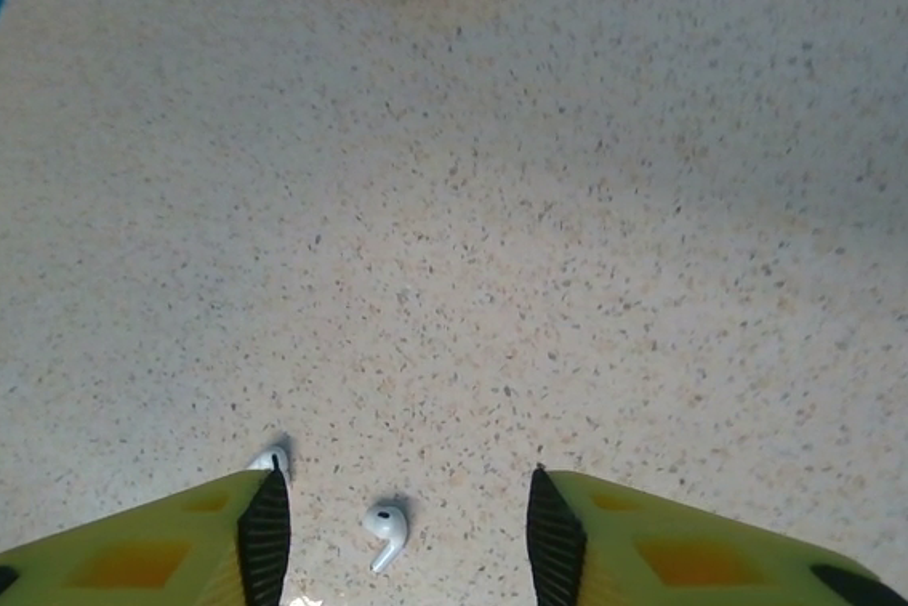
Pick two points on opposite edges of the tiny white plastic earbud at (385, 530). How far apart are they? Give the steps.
True span ≈ 2.7 cm
Edges: (380, 505), (392, 559)
Span in the image = sqrt((392 - 380)^2 + (559 - 505)^2) = 55 px
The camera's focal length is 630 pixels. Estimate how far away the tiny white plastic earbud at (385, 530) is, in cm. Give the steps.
Distance from the camera = focal length * true span / span in the image = 630 * 2.7 / 55 = 30.9 cm
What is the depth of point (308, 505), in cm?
32.0
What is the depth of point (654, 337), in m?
0.28
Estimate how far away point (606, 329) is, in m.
0.28
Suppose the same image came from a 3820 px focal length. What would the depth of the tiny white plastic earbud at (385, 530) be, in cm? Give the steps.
Distance from the camera = focal length * true span / span in the image = 3820 * 2.7 / 55 = 187.5 cm
